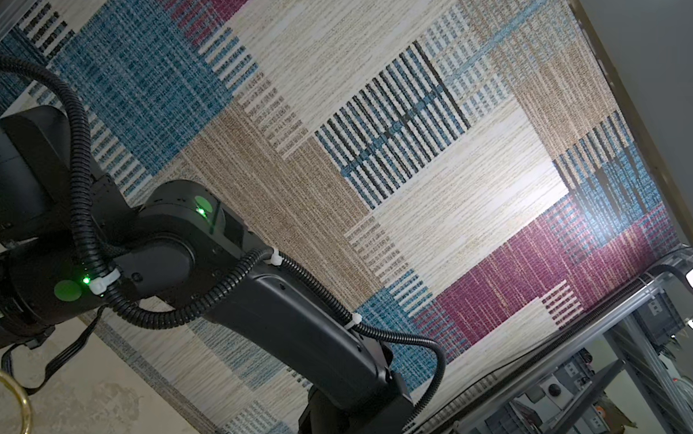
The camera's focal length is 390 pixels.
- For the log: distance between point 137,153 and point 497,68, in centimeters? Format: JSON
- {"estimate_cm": 61.0}
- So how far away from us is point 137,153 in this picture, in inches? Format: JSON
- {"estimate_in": 26.5}
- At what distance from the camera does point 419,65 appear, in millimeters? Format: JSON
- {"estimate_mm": 643}
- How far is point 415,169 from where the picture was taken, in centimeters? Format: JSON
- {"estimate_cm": 67.7}
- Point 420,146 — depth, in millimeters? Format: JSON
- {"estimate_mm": 669}
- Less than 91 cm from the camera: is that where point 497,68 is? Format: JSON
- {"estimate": true}
